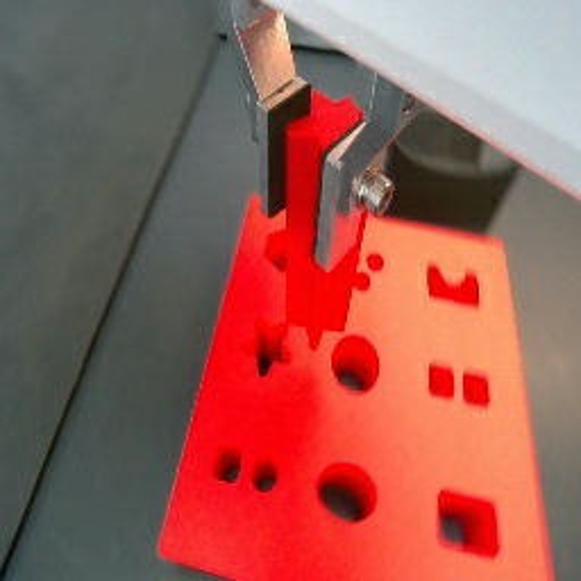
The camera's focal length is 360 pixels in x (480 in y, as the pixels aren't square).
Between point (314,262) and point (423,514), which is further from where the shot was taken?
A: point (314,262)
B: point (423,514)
B

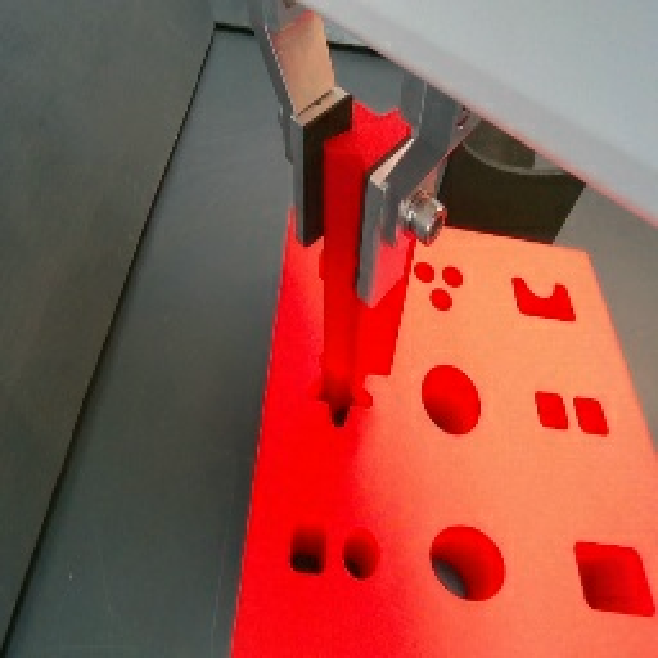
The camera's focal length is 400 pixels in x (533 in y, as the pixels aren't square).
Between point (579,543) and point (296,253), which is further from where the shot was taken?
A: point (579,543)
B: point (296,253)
B

